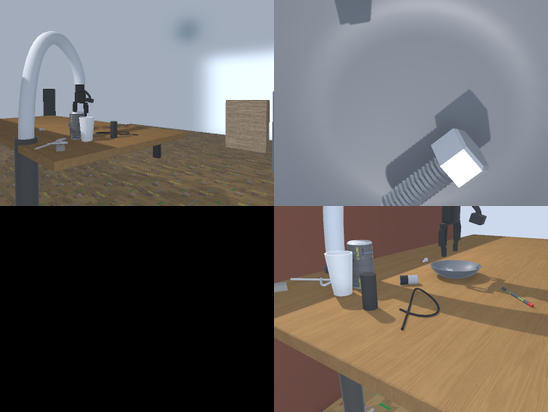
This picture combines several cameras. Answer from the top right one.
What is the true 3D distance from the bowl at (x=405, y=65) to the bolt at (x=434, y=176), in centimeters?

4.3 centimeters.

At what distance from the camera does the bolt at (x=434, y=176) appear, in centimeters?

15.6 centimeters.

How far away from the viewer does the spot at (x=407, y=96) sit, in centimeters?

16.2 centimeters.

